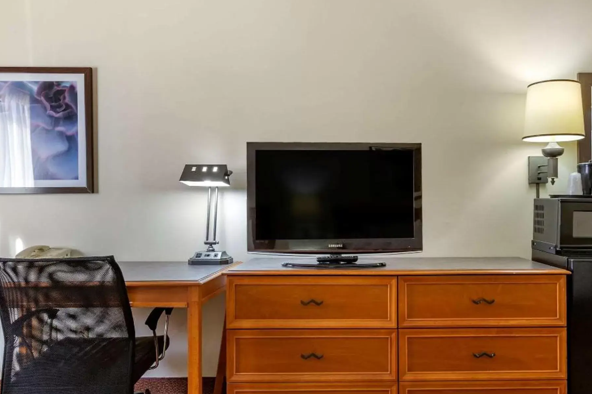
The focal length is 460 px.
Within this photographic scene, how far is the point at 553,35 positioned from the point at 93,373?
9.64ft

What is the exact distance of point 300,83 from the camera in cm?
273

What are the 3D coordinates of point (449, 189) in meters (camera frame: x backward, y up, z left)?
(-2.61, 0.04, -0.91)

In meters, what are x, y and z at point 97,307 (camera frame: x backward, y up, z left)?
(-1.94, -0.45, 0.79)

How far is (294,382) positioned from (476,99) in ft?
6.12

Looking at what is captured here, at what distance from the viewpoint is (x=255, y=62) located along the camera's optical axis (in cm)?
276

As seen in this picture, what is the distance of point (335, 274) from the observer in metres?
2.07

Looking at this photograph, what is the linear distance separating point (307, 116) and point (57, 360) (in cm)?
171

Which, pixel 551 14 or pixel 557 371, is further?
pixel 551 14

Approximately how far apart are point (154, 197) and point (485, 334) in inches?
77.9

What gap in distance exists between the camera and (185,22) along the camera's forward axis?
2.82 m

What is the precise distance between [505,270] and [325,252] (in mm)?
873

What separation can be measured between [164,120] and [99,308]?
49.0 inches

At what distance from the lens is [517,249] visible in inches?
100

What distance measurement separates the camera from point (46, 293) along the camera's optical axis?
76.6 inches

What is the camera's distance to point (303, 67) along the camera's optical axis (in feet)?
8.96

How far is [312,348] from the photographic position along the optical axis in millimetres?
2062

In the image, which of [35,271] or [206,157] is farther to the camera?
[206,157]

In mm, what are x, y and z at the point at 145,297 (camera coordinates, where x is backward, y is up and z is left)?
(-2051, -436, 633)

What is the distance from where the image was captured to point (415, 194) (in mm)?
2303

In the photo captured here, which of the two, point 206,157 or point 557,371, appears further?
point 206,157
